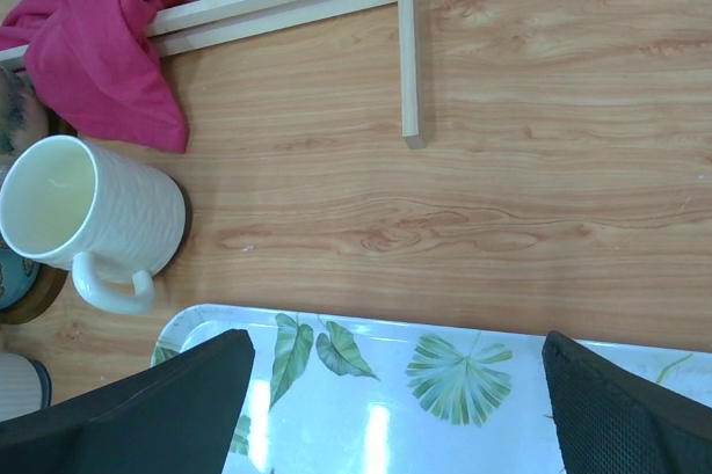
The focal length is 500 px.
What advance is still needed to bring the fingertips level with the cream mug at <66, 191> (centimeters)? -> The cream mug at <66, 191>: 21.7 centimeters.
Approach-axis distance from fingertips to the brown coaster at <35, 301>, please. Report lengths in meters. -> 0.184 meters from the fingertips.
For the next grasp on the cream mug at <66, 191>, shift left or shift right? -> Should be left.
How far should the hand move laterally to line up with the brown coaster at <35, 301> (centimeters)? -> Estimate: 33.0 centimeters left.
